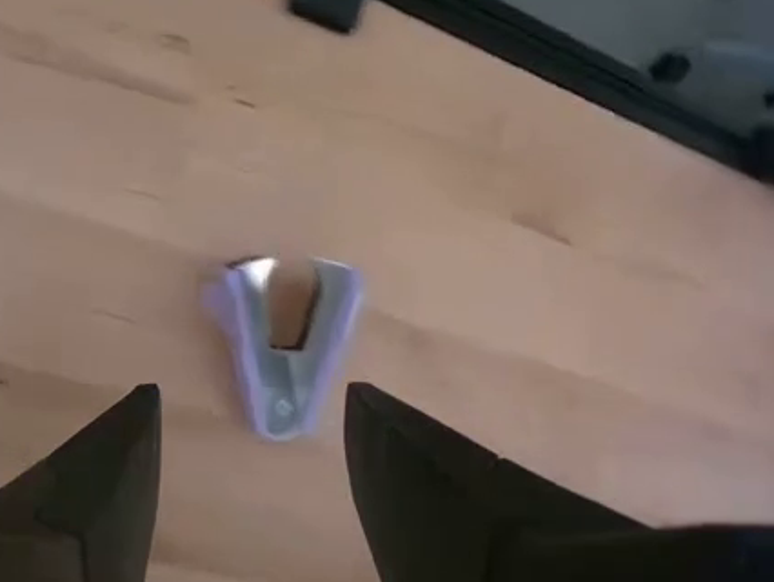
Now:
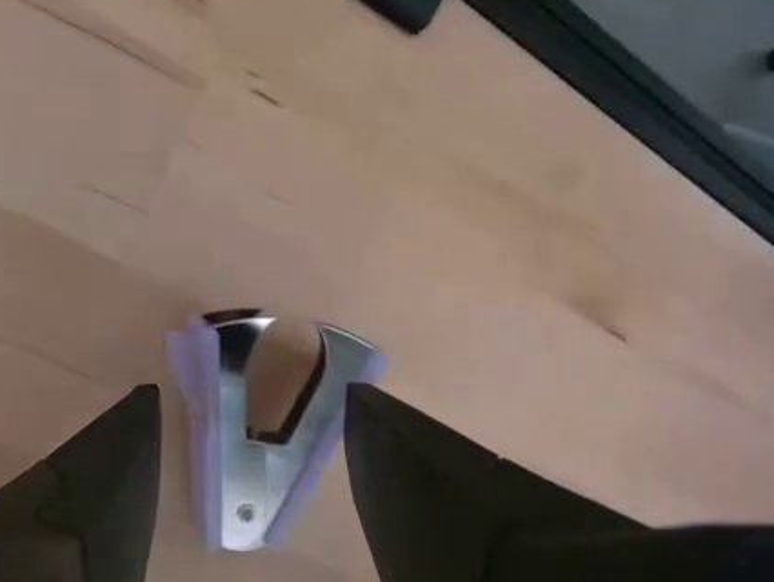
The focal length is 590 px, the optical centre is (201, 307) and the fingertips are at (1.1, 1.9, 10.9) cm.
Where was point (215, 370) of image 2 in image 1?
[240, 302]
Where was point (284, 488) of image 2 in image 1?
[308, 384]
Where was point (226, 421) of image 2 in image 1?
[254, 336]
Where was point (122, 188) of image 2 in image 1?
[148, 185]
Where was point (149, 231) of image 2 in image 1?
[174, 212]
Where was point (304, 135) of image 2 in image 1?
[278, 125]
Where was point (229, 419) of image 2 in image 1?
[255, 337]
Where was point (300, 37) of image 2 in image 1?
[262, 54]
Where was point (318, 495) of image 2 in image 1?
[336, 386]
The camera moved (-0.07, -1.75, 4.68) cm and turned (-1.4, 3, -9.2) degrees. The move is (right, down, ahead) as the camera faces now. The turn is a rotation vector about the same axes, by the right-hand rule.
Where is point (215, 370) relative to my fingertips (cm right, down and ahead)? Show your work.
Same point in image 1: (240, 302)
Lens distortion: small
Without the rotation = (240, 302) rotated by (1.4, -3, 9.2) degrees = (211, 291)
Parallax in y = 291 - 370 = -79 px
Pixels from centre = 291 - 307 = -16 px
Depth = (focal length · move down - pixels from centre · move ahead) / parallax = (590 · (-1.75) - (-16) · 4.68) / (-79) = (-1032.5 - (-74.88)) / (-79) = -957.62 / (-79) = 12.1 cm
Right of the camera = (x - centre x) · depth / focal length = (215 - 201) · 12.1 / 590 = 0.3 cm
Down from the camera = (y - centre y) · depth / focal length = (370 - 307) · 12.1 / 590 = 1.3 cm
Offset = (right, down, depth) - fingertips = (0.3, 1.3, 12.1) - (1.1, 1.9, 10.9) = (-0.8, -0.6, 1.2) cm
If I closed now, would that point be between the fingertips? maybe
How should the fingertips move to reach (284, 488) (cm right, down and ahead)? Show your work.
Same point in image 1: (308, 384)
Lens distortion: small
Without the rotation = (308, 384) rotated by (1.4, -3, 9.2) degrees = (264, 382)
Parallax in y = 382 - 488 = -106 px
Pixels from centre = 382 - 307 = 75 px
Depth = (focal length · move down - pixels from centre · move ahead) / parallax = (590 · (-1.75) - 75 · 4.68) / (-106) = (-1032.5 - 351) / (-106) = -1383.5 / (-106) = 13.1 cm
Right of the camera = (x - centre x) · depth / focal length = (284 - 201) · 13.1 / 590 = 1.8 cm
Down from the camera = (y - centre y) · depth / focal length = (488 - 307) · 13.1 / 590 = 4.0 cm
Offset = (right, down, depth) - fingertips = (1.8, 4.0, 13.1) - (1.1, 1.9, 10.9) = (0.7, 2.1, 2.2) cm
If I closed now, would that point be between the fingertips? no
